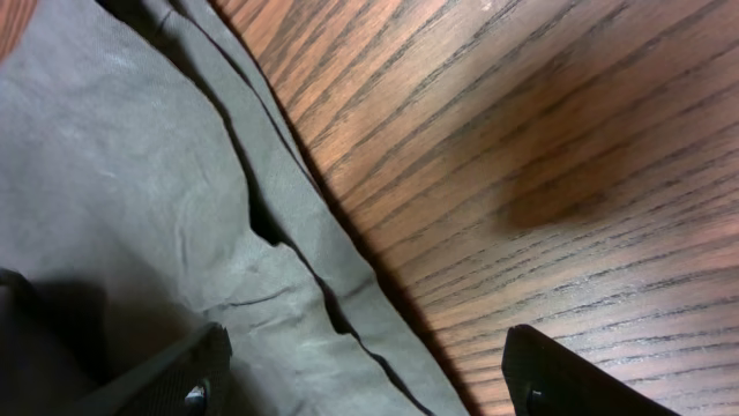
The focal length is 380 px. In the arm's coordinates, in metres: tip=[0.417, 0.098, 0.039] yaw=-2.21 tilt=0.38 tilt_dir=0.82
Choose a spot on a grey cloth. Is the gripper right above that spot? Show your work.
Grey cloth: pixel (150, 149)
Where the gripper would land: (415, 257)
Error right in the picture ≈ -0.125 m
Error up in the picture ≈ 0.027 m
Picture right, in the arm's axes = (cos(yaw), sin(yaw)) = (cos(-2.21), sin(-2.21)) = (-0.597, -0.803)
Picture up, in the arm's axes = (-sin(yaw), cos(yaw)) = (0.803, -0.597)
Move = error right × picture right + error up × picture up = -0.125 × (-0.597, -0.803) + 0.027 × (0.803, -0.597) = (0.096, 0.084) m
Goal = tip + move = (0.417, 0.098) + (0.096, 0.084) = (0.513, 0.182) m
Distance to move = √(0.096² + 0.084²) = 0.128 m
Lined up (within 0.02 m)? 0.128 ≥ 0.02, so no
